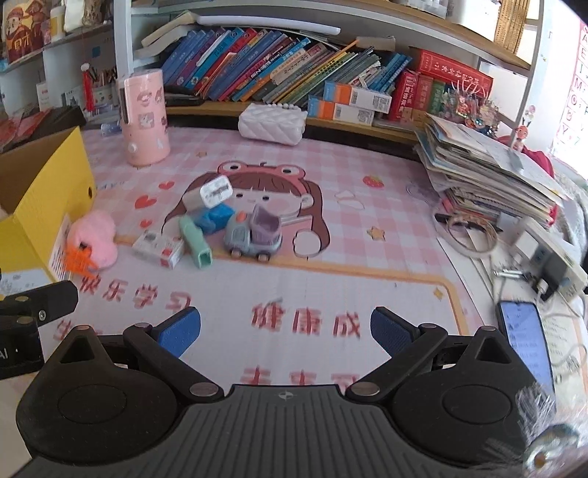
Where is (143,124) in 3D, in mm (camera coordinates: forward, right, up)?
(372, -228, 194)

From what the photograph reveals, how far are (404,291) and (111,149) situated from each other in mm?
591

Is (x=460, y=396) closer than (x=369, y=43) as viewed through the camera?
Yes

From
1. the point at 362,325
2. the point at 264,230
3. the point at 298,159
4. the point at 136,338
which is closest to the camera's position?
the point at 136,338

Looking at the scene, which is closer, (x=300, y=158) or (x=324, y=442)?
(x=324, y=442)

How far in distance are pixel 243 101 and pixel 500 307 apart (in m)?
0.648

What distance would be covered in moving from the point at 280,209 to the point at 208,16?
462mm

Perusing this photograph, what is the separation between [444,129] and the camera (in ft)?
1.134

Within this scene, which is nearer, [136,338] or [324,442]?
[324,442]

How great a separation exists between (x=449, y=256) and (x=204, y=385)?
0.354 m

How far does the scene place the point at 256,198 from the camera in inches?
14.58

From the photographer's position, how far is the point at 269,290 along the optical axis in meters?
0.264

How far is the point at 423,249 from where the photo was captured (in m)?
0.324

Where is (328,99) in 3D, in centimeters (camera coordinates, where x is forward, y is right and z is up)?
(51.1, 9.2, 30.3)

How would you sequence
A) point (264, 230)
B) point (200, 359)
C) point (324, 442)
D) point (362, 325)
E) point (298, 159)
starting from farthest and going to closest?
point (298, 159), point (264, 230), point (362, 325), point (200, 359), point (324, 442)

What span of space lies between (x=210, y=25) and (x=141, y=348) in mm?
692

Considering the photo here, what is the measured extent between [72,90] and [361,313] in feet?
3.508

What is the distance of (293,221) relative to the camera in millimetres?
342

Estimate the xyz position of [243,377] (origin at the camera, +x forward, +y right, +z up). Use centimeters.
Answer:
(19.9, -3.3, -10.6)

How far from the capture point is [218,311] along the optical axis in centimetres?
24.0

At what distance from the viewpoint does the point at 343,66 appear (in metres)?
0.502

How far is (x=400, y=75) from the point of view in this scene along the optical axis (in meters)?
0.490

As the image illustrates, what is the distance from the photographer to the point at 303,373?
206mm
